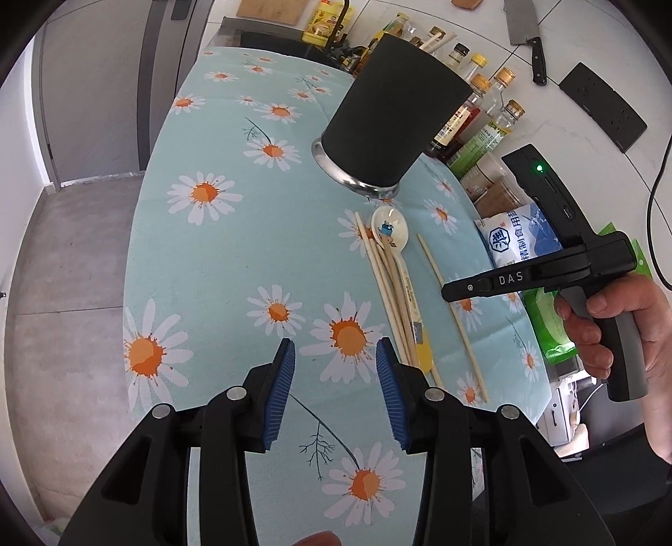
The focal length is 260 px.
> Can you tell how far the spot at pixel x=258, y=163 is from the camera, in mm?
Roughly 225 millimeters from the viewpoint.
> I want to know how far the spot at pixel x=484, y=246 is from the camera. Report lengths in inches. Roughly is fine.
I'd say 14 inches.
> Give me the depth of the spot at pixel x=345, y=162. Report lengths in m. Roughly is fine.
0.25 meters.
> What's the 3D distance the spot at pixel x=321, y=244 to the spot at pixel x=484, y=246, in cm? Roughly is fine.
28 centimeters
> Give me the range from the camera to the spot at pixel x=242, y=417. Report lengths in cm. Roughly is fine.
Estimated at 7 centimeters.
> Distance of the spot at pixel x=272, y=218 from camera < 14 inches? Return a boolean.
true
